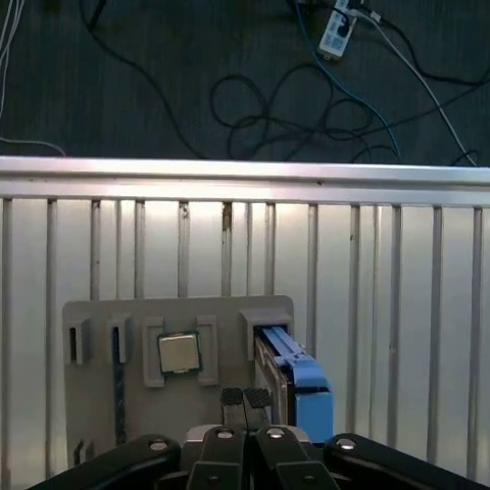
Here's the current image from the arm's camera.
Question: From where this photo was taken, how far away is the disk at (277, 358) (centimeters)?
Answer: 24.6 centimeters.

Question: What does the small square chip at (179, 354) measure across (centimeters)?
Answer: 3.3 centimeters.

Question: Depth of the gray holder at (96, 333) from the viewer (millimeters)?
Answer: 358 millimeters.

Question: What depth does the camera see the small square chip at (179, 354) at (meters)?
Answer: 0.350 meters.

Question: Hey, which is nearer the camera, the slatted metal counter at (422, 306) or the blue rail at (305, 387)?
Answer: The blue rail.

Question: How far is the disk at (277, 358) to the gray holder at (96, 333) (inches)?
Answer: 7.2 inches.

